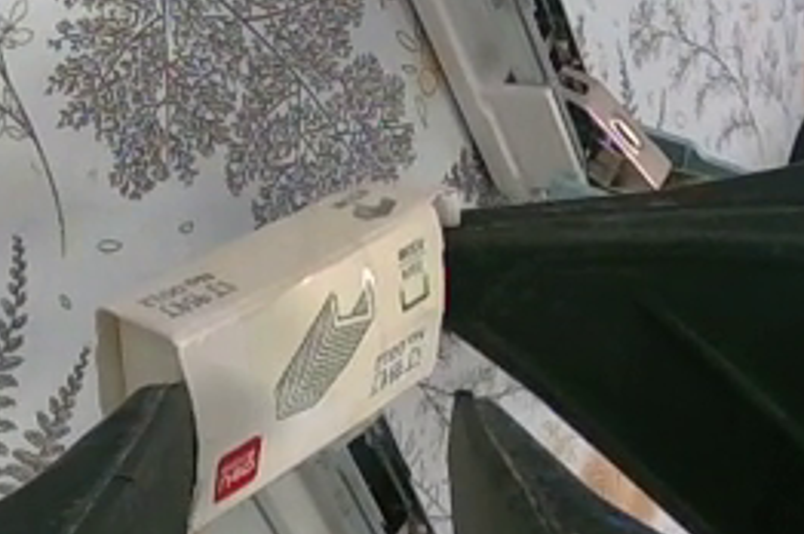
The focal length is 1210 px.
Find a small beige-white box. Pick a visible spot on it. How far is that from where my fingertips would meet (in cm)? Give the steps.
Where the fingertips would meet: pixel (317, 424), depth ≈ 14.9 cm
Small beige-white box: pixel (302, 326), depth ≈ 16.3 cm
Forward = object depth - fingertip depth = 16.3 - 14.9 = 1.4 cm
Right of the fingertips ≈ -0.2 cm
Down from the fingertips ≈ -1.1 cm
Straight-line distance = √(forward² + right² + down²) = √(1.4² + (-0.2)² + (-1.1)²) = 1.8 cm
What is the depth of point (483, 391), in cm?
36.1
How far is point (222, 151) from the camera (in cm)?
26.0
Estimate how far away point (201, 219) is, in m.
0.257
